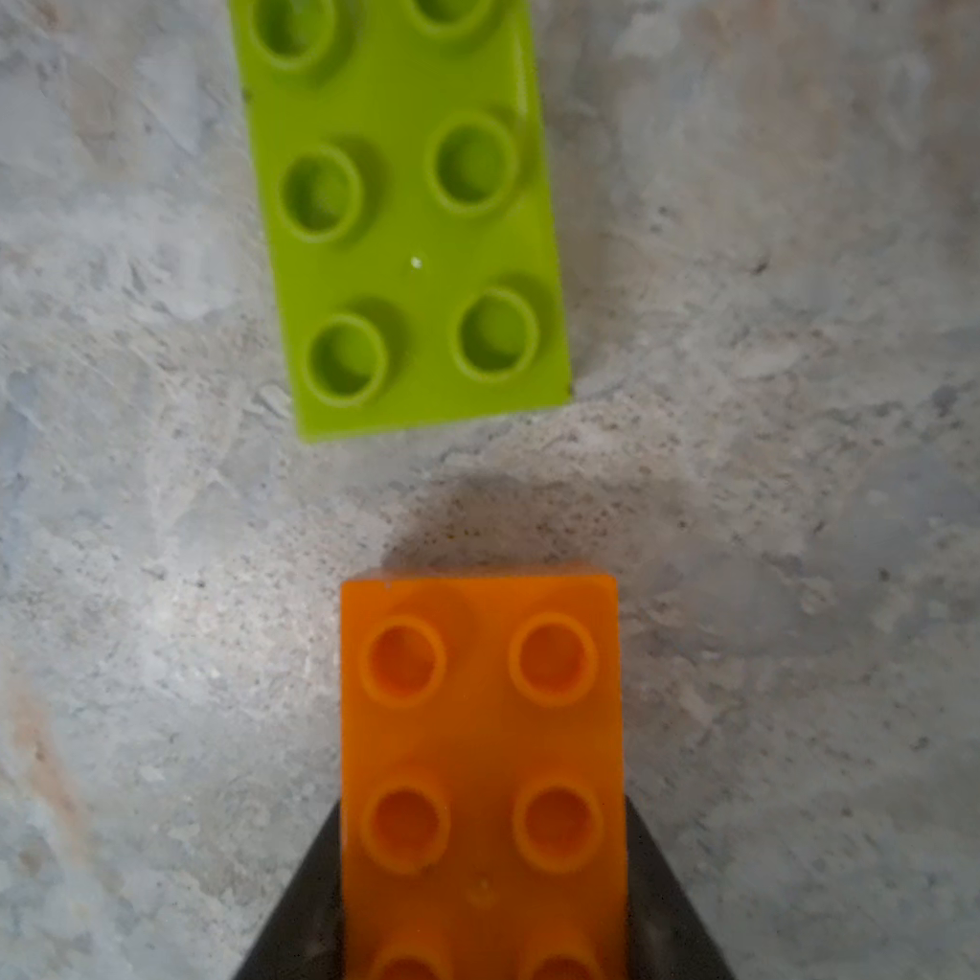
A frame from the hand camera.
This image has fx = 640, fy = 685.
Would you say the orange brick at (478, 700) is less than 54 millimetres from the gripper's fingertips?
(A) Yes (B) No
(A)
